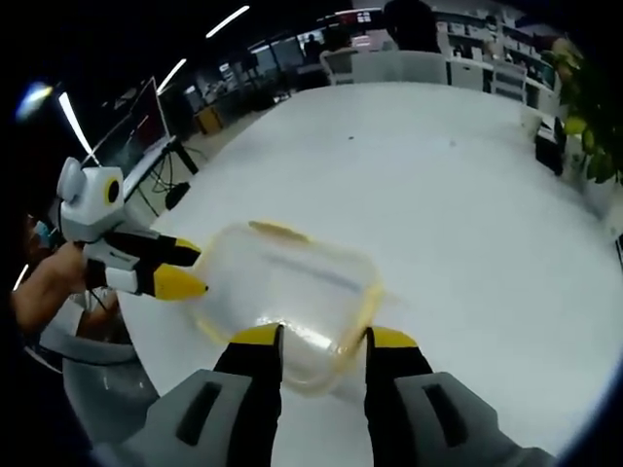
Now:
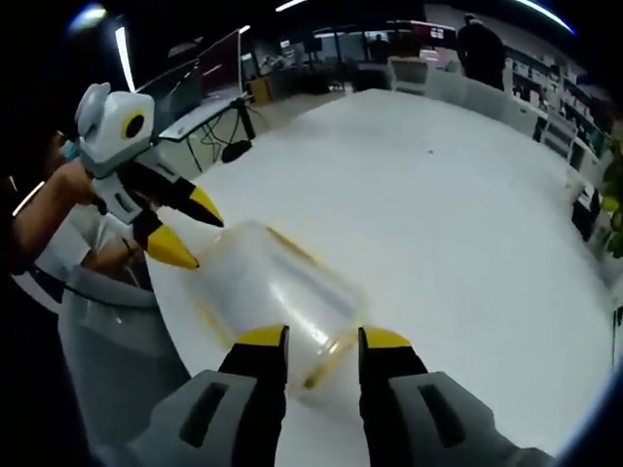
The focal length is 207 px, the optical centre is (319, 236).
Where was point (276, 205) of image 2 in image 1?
[207, 242]
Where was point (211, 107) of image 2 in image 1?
[150, 156]
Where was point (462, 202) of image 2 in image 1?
[390, 183]
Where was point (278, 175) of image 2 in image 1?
[209, 211]
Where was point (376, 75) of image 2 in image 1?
[317, 75]
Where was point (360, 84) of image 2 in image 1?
[303, 87]
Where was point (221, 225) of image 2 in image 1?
moved
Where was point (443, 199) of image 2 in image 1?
[365, 187]
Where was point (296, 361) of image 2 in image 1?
hidden
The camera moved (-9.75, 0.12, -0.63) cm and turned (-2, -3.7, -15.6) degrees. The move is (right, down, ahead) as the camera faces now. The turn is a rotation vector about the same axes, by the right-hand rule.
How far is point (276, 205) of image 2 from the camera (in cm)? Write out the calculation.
In image 1: (207, 242)
Lens distortion: too large to triangulate
Depth by eye ~ 34.1 cm
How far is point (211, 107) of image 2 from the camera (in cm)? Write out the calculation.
In image 1: (150, 156)
Lens distortion: too large to triangulate
Depth by eye ~ 52.0 cm
